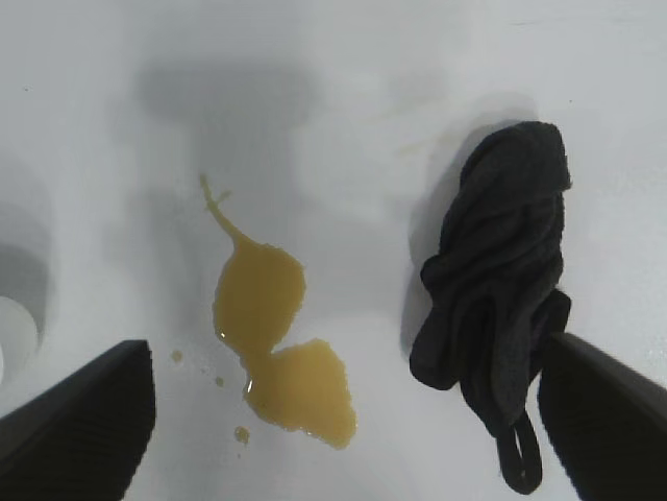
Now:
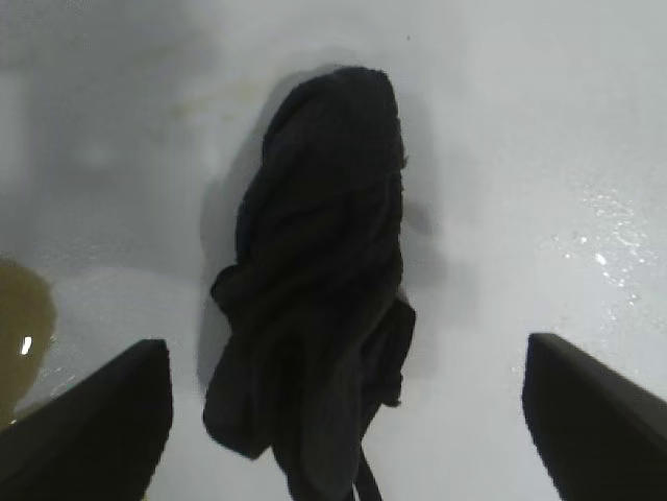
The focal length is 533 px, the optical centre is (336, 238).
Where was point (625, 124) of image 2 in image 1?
out of view
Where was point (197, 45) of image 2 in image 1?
[416, 109]
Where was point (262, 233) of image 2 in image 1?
[463, 231]
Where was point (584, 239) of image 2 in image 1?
out of view
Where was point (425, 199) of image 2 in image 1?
[581, 217]
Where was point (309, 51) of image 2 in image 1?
[495, 111]
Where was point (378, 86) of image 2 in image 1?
[551, 133]
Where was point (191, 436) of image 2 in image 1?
[391, 383]
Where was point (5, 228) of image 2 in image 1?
[279, 227]
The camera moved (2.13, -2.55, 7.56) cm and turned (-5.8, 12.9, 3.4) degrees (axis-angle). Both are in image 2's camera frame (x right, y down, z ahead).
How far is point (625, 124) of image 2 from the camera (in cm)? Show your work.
Match in image 1: out of view, so can't triangulate
Depth by eye ≈ 16.7 cm
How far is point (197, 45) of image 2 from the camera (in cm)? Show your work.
Match in image 1: (416, 109)
Lens distortion: small
Without the rotation = (416, 109) rotated by (5.8, -12.9, -3.4) degrees = (286, 50)
Parallax in x = 286 - 197 = 89 px
Pixels from centre = 286 - 336 = -50 px
Depth = (focal length · move right - pixels from centre · move ahead) / parallax = (533 · 2.13 - (-50) · 7.56) / 89 = (1135.29 - (-378)) / 89 = 1513.29 / 89 = 17.0 cm
